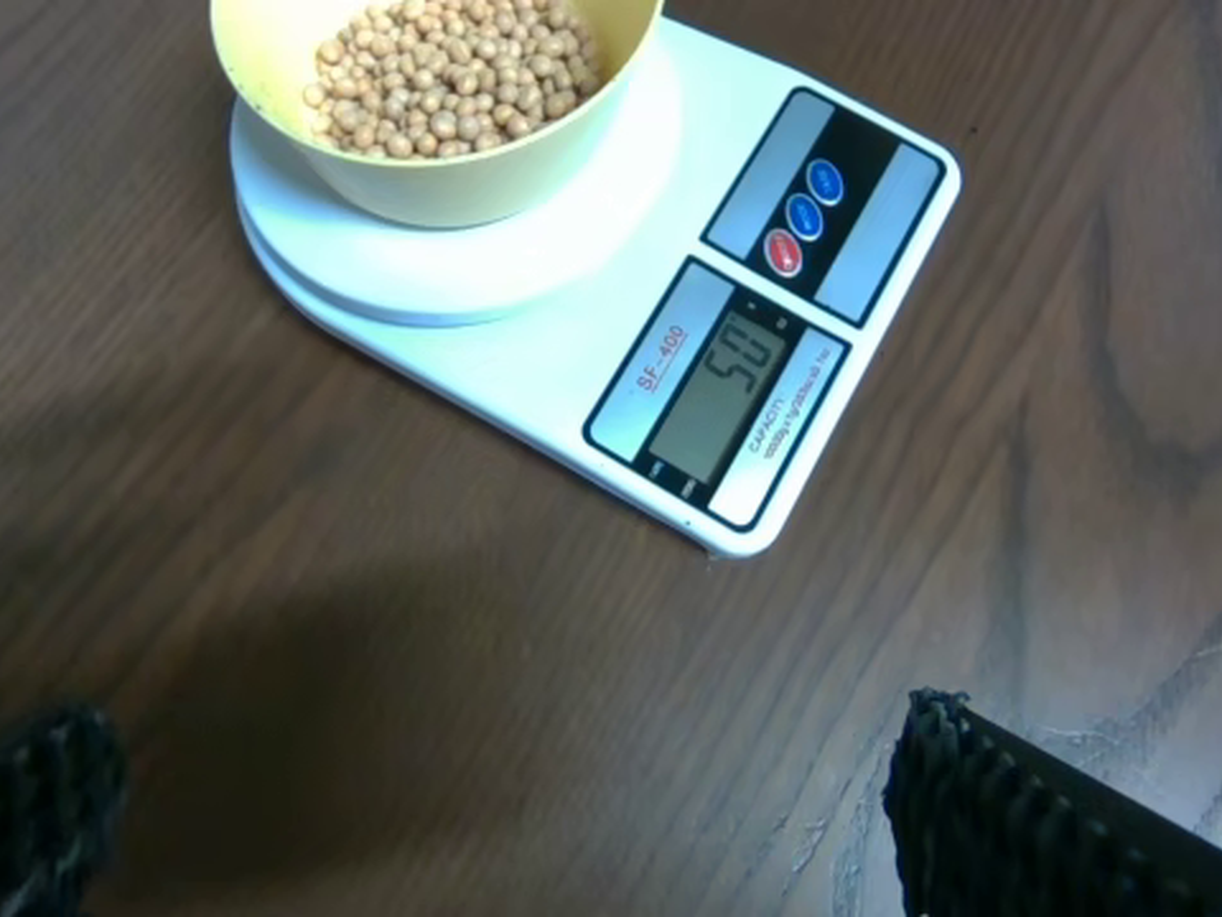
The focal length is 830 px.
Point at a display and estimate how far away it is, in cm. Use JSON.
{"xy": [742, 357], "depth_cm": 24.3}
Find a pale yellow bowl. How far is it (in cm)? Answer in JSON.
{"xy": [469, 189], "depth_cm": 21.3}
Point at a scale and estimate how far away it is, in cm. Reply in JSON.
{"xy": [650, 319], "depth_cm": 24.7}
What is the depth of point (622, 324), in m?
0.247
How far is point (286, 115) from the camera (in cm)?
23.4
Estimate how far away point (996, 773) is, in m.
0.081
